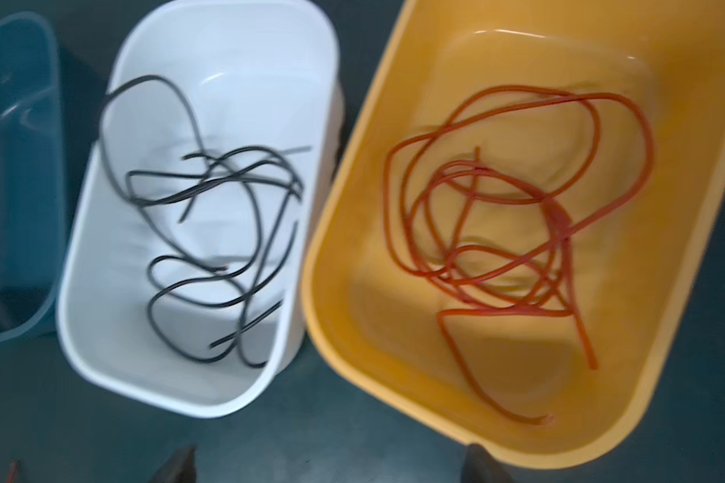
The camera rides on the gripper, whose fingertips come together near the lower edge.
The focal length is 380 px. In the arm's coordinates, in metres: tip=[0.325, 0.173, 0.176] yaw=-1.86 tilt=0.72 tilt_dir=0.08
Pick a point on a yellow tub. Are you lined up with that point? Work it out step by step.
Yellow tub: at (709, 215)
Going straight down, the gripper lands at: (384, 399)
Gap right in the image ≈ 0.140 m
Gap up in the image ≈ 0.076 m
Image right, in the arm's axes = (cos(yaw), sin(yaw)) = (cos(-1.86), sin(-1.86)) = (-0.285, -0.958)
Image up, in the arm's axes = (-sin(yaw), cos(yaw)) = (0.958, -0.285)
Move = gap right × image right + gap up × image up = 0.140 × (-0.285, -0.958) + 0.076 × (0.958, -0.285) = (0.033, -0.156) m
Target = tip + move = (0.325, 0.173) + (0.033, -0.156) = (0.358, 0.017) m
Distance to move = √(0.033² + (-0.156)²) = 0.159 m
Lined up (within 0.02 m)? 0.159 ≥ 0.02, so no
